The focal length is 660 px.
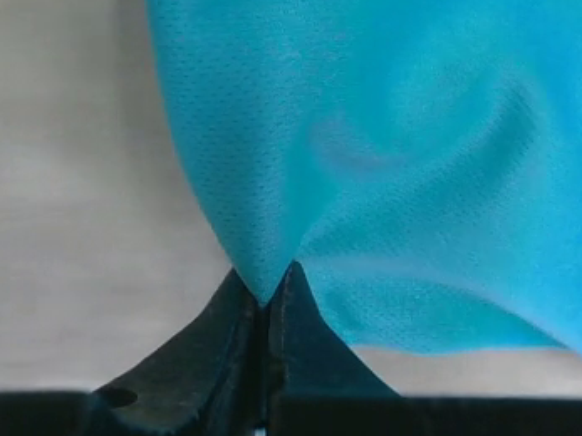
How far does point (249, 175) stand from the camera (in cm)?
15.3

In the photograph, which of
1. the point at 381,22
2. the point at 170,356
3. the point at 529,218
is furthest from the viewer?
the point at 529,218

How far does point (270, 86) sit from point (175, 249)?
53mm

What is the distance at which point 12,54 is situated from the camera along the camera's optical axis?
0.501 feet

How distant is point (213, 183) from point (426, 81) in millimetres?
58

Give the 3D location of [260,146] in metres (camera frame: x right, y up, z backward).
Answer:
(-0.007, 0.017, -0.153)

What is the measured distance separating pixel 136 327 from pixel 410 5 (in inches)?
4.41

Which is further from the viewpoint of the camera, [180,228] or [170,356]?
[180,228]

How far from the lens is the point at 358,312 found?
0.183m

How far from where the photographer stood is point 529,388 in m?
0.203

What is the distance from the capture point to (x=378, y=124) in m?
0.162

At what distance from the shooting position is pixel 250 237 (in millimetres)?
155

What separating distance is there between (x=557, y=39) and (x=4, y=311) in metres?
0.161

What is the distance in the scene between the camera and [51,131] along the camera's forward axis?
0.161 metres

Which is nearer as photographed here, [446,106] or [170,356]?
[170,356]

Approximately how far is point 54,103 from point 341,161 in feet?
0.233

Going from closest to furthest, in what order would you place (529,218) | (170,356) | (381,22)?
(170,356) → (381,22) → (529,218)

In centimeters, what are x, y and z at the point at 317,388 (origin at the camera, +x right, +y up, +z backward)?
(0.3, -2.0, -7.8)

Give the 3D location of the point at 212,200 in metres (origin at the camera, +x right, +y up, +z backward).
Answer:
(-0.018, 0.004, -0.153)

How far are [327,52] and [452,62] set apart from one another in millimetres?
31

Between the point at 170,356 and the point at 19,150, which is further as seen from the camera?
the point at 19,150

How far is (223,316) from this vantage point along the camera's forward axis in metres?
0.106

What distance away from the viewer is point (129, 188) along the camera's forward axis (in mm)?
168
